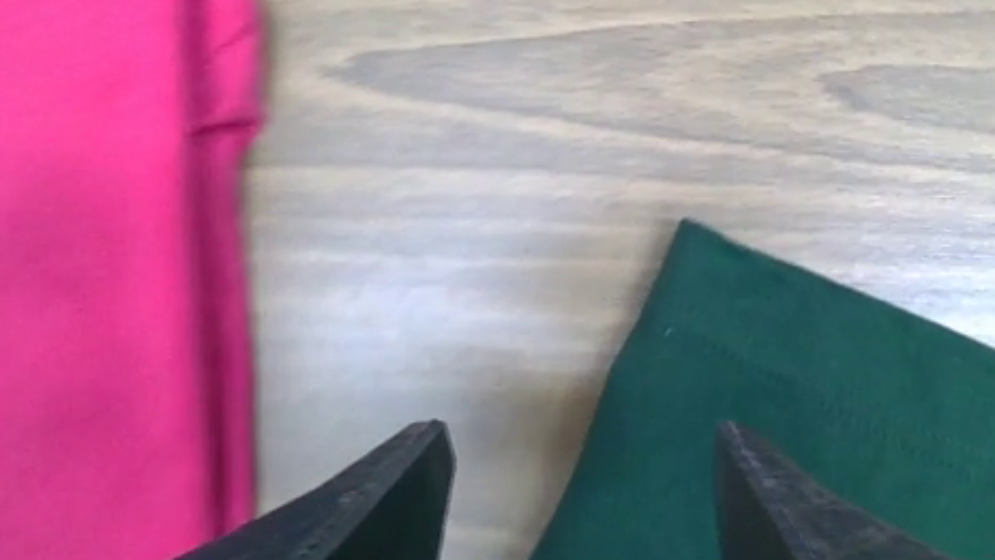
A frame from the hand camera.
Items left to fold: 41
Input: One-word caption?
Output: Fabrics
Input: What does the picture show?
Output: Two dark gripper fingers are over a pale wood-grain surface with pink fabric on the left and dark green fabric on the right.
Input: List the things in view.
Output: Pink fabric, dark green fabric, a wood-grain surface and two dark gripper fingers.
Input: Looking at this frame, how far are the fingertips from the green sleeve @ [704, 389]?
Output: Around 2.6 inches to the green sleeve @ [704, 389].
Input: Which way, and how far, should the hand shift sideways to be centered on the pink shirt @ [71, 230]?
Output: From here, 4.4 inches to the left.
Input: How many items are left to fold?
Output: There are 41 items left to fold.
